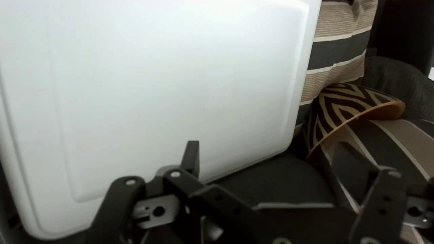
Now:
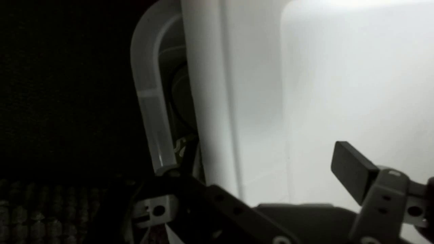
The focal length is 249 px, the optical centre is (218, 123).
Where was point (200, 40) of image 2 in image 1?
out of view
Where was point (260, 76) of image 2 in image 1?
out of view
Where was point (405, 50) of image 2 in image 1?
[182, 18]
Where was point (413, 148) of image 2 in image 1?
[188, 91]
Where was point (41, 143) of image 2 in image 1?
out of view
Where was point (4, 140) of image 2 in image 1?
out of view
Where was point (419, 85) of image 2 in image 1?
[196, 48]
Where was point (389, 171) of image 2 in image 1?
on the gripper
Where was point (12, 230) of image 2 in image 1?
out of view
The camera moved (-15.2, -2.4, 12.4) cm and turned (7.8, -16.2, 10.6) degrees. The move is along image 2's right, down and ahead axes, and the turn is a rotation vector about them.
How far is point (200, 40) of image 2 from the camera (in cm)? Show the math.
Match in image 1: out of view, so can't triangulate
Estimated depth ≈ 13.5 cm
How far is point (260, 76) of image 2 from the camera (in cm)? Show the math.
Match in image 1: out of view, so can't triangulate
Estimated depth ≈ 15.8 cm
